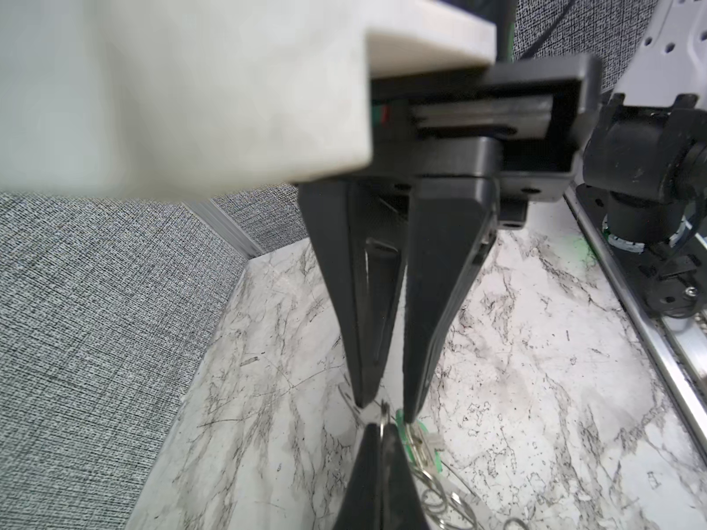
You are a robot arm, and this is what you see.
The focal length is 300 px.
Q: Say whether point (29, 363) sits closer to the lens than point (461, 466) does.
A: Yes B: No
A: B: No
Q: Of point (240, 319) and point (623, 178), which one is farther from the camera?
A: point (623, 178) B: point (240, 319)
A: B: point (240, 319)
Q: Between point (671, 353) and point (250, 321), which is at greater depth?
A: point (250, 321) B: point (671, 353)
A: A: point (250, 321)
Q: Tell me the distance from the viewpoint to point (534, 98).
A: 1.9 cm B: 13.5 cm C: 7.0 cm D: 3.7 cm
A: C: 7.0 cm
